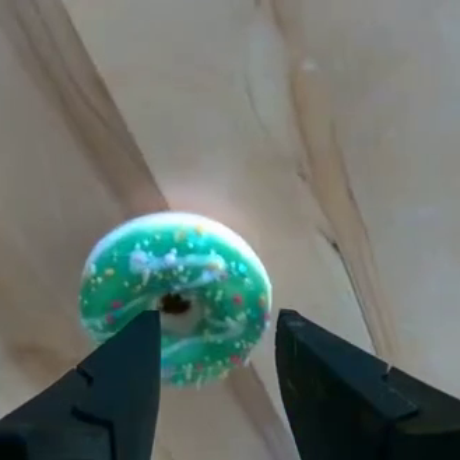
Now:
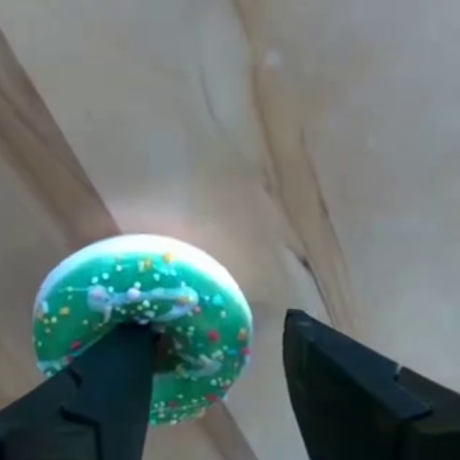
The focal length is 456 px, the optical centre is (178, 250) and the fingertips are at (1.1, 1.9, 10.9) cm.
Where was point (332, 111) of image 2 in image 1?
[360, 110]
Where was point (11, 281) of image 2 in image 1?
[68, 246]
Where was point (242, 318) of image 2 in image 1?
[263, 286]
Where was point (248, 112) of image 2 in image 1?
[286, 110]
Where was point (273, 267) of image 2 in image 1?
[304, 247]
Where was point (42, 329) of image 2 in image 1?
[89, 288]
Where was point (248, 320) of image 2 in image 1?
[268, 289]
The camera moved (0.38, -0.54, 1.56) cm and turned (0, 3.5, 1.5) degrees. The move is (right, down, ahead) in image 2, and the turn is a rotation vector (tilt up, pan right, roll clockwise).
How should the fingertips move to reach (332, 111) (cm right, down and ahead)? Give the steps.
Same point in image 1: (360, 110)
Lens distortion: small
With the camera's turn undone = (360, 110) rotated by (0, -3.5, -1.5) degrees = (325, 109)
Shift in x = 325 - 332 = -7 px, too small to triangulate
Depth: about 9.1 cm
Right of the camera = (x - centre x) * depth / focal length = (332 - 178) * 9.1 / 456 = 3.1 cm
Down from the camera = (y - centre y) * depth / focal length = (111 - 250) * 9.1 / 456 = -2.8 cm
Offset = (right, down, depth) - fingertips = (3.1, -2.8, 9.1) - (1.1, 1.9, 10.9) = (2.0, -4.7, -1.8) cm
Between the fingers? no
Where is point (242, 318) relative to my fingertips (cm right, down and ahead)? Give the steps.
Same point in image 1: (263, 286)
Lens distortion: small
With the camera's turn undone = (263, 286) rotated by (0, -3.5, -1.5) degrees = (235, 284)
Shift in y = 284 - 318 = -34 px
Pixels from centre = 284 - 250 = 34 px
Depth = (focal length * move down - pixels from centre * move ahead) / shift = (456 * (-0.54) - 34 * 1.56) / (-34) = (-246.24 - 53.04) / (-34) = -299.28 / (-34) = 8.8 cm
Right of the camera = (x - centre x) * depth / focal length = (242 - 178) * 8.8 / 456 = 1.2 cm
Down from the camera = (y - centre y) * depth / focal length = (318 - 250) * 8.8 / 456 = 1.3 cm
Offset = (right, down, depth) - fingertips = (1.2, 1.3, 8.8) - (1.1, 1.9, 10.9) = (0.1, -0.6, -2.1) cm
Between the fingers? maybe
